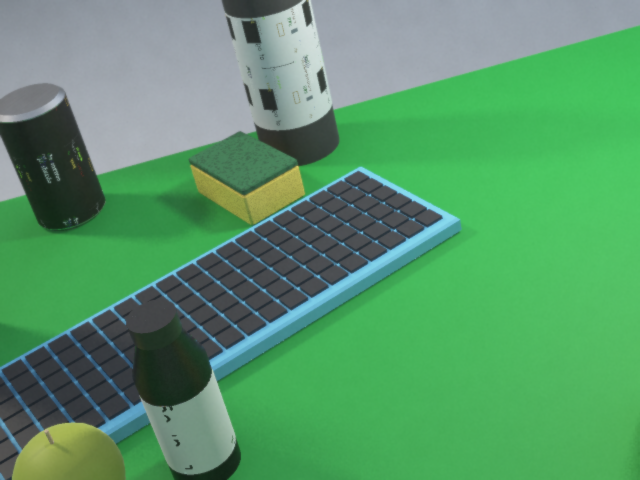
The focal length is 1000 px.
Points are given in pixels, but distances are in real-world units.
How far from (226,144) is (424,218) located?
0.219 metres

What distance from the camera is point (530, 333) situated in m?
0.690

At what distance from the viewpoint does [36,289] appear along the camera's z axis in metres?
0.855

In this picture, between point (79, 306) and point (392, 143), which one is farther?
point (392, 143)

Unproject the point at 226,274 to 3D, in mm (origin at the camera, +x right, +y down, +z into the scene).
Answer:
(-74, 27, 790)

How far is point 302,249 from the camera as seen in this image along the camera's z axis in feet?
2.611

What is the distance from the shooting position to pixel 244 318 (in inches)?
29.21

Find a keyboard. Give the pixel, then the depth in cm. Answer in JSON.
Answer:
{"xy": [224, 305], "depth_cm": 75.6}

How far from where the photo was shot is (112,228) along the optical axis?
912 mm

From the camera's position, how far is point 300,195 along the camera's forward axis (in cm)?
88.8

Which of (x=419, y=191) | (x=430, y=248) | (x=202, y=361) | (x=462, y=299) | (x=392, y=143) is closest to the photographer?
(x=202, y=361)

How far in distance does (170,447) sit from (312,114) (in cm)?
39.3

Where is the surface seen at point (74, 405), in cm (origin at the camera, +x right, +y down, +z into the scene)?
(-17.0, 11.5, 69.7)

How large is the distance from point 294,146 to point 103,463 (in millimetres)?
405

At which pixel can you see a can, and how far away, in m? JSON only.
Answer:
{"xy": [50, 156], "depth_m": 0.878}

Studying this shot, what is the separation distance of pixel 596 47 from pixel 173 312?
24.11 inches

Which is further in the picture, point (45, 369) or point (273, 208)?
point (273, 208)

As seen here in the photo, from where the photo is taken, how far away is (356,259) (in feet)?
2.529

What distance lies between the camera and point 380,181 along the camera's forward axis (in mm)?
861
